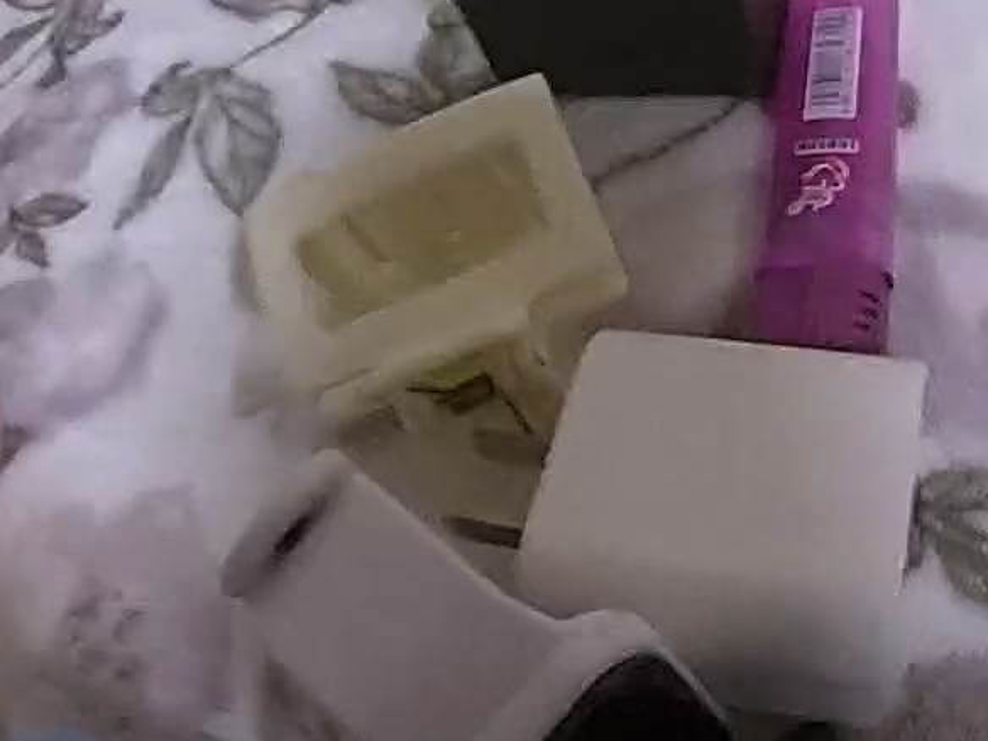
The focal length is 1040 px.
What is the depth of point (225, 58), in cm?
21.9
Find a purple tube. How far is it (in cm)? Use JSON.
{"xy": [821, 286], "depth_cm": 14.2}
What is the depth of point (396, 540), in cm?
10.6
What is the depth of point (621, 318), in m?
0.160
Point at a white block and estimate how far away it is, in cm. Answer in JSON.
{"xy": [728, 493], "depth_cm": 11.4}
